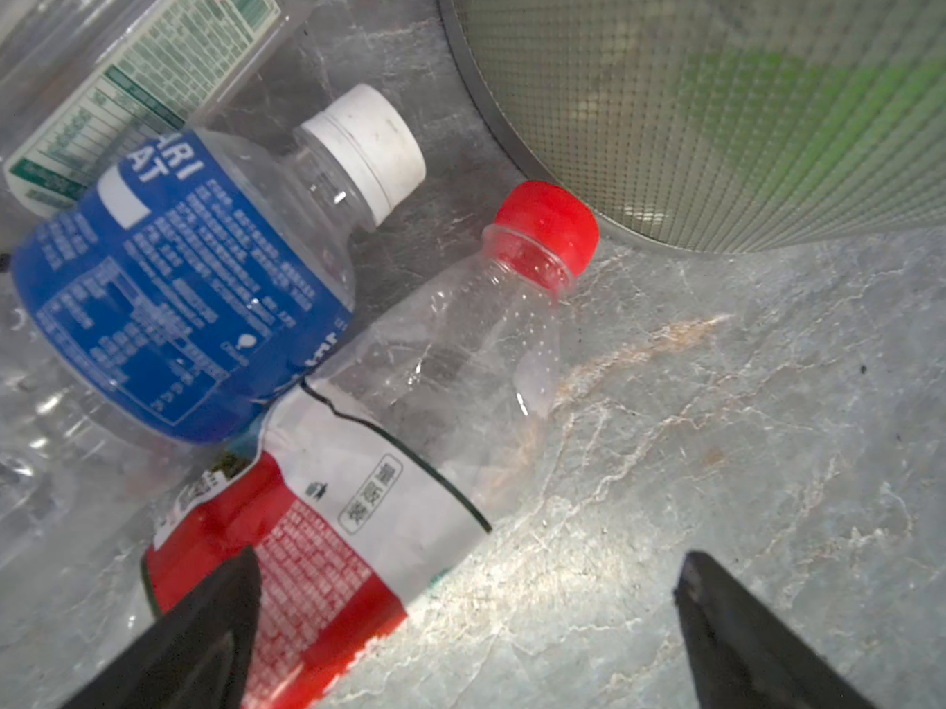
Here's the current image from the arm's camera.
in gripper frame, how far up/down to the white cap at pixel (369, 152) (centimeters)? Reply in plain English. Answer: The TCP, moving up or down in the gripper's own frame to center on the white cap at pixel (369, 152), needs to go 6.9 cm up.
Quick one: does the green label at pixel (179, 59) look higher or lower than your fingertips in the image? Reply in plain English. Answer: The green label at pixel (179, 59) is higher in the image.
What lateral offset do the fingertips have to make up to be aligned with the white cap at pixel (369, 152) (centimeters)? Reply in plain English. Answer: For the fingers to line up with the white cap at pixel (369, 152), the hand should shift 2.1 cm left.
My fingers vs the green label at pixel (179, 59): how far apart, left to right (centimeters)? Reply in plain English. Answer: The horizontal offset in the image from the tool tip to the green label at pixel (179, 59) is 6.6 cm left.
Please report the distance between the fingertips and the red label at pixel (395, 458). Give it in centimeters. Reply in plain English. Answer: Measured from the fingertips, the red label at pixel (395, 458) is 2.9 cm away.
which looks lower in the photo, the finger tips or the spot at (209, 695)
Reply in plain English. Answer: The spot at (209, 695) is lower in the photo.
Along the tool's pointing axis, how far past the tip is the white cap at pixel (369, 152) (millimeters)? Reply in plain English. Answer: The gripper's remaining advance to be level with the white cap at pixel (369, 152) is 65 mm.
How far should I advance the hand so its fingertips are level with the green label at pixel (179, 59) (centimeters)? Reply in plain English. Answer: The gripper's remaining advance to be level with the green label at pixel (179, 59) is 6.7 cm.
